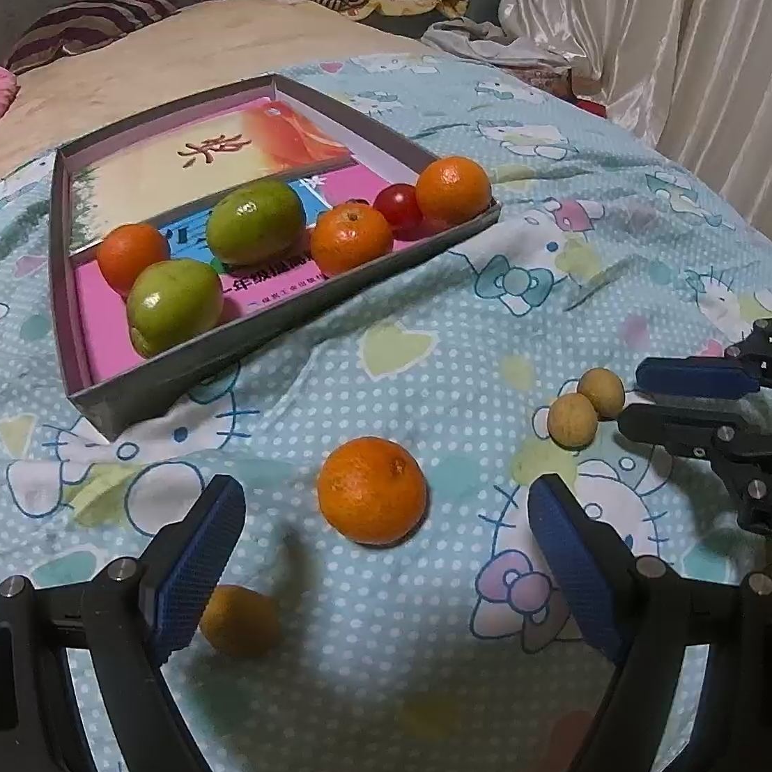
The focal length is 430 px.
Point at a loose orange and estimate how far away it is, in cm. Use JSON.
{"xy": [371, 490], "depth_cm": 13.3}
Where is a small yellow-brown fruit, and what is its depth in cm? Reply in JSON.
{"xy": [239, 619], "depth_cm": 10.9}
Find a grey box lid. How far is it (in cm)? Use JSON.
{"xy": [271, 317], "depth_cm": 16.2}
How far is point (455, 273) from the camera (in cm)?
19.3
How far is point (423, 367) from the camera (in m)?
0.181
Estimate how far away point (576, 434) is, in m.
0.165
